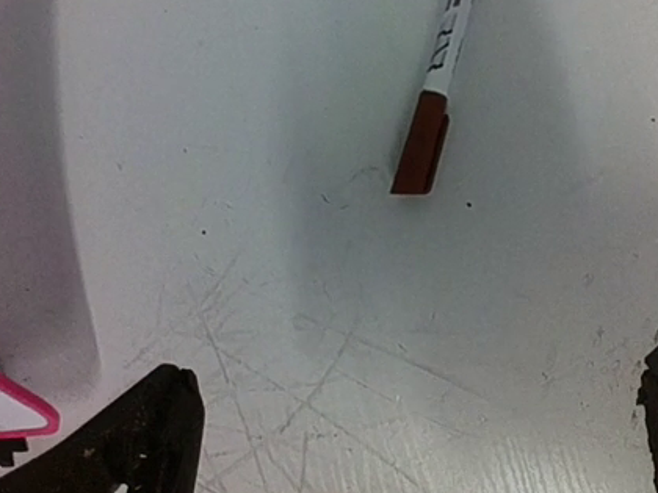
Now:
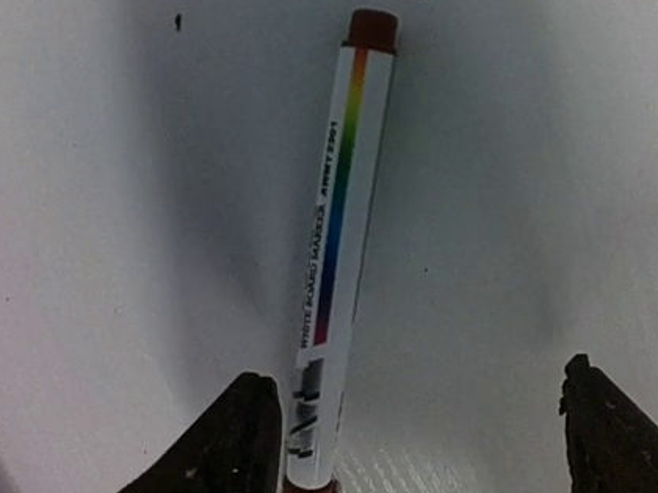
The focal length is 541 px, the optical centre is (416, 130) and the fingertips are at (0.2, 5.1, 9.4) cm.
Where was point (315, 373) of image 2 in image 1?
[453, 20]
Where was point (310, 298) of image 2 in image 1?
out of view
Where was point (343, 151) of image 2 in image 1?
out of view
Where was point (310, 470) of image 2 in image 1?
[442, 74]
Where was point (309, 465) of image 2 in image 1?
[442, 74]
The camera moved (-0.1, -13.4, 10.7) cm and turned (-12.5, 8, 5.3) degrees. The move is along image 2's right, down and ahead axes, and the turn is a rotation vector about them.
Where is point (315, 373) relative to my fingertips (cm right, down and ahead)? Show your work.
Match in image 1: (453, 20)
Lens distortion: large, but it has little effect on this depth
With the camera's turn undone = (453, 20) rotated by (12.5, -8, -5.3) degrees = (360, -111)
Disparity in y = -111 - 373 = -484 px
Pixels from centre = -111 - 130 = -241 px
Depth = (focal length × move down - pixels from centre × move ahead) / disparity = (541 × (-13.4) - (-241) × 10.7) / (-484) = (-7249.4 - (-2578.7)) / (-484) = -4670.7 / (-484) = 9.7 cm
Right of the camera ≈ -2.0 cm
Down from the camera ≈ 4.7 cm
Offset = (right, down, depth) - fingertips = (-2.0, 4.7, 9.7) - (0.2, 5.1, 9.4) = (-2.2, -0.4, 0.3) cm
Would the fingertips close on that exact spot? maybe
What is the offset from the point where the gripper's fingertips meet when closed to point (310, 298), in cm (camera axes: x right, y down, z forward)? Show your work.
Match in image 1: out of view, so can't triangulate
Depth ≈ 10.0 cm
Right of the camera ≈ -2.0 cm
Down from the camera ≈ 3.3 cm
Offset = (right, down, depth) - fingertips = (-2.0, 3.3, 10.0) - (0.2, 5.1, 9.4) = (-2.2, -1.8, 0.6) cm
Would the fingertips close on that exact spot? maybe
